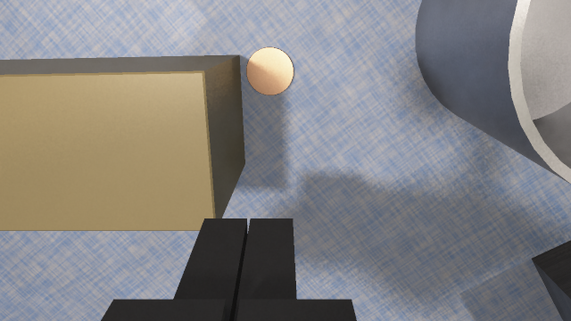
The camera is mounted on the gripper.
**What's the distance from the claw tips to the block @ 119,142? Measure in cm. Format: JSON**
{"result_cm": 5.4}

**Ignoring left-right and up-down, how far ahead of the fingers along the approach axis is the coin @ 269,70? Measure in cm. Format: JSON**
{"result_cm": 9.2}

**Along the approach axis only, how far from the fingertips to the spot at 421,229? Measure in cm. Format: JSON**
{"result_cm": 8.8}

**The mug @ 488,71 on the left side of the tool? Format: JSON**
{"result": false}

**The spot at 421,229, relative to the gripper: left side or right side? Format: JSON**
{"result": "right"}

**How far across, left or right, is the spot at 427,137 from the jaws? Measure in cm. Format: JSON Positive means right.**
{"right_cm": 8.2}

